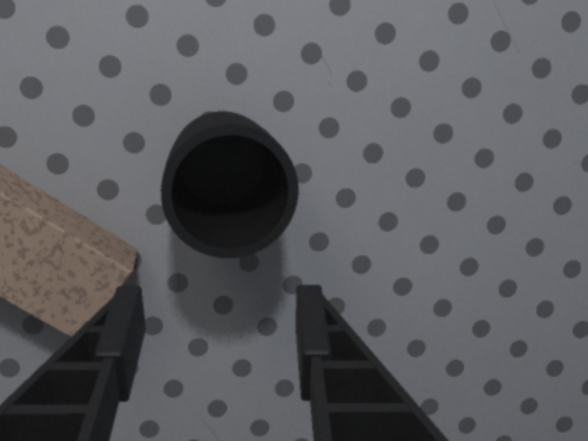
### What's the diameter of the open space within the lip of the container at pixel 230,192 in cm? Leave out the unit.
3.8

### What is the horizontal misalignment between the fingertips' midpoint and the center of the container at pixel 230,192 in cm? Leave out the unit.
1.4

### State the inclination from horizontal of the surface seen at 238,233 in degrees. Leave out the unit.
89

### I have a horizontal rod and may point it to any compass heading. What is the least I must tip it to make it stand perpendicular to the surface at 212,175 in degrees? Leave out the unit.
90

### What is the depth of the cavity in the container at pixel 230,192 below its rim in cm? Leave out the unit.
4.8

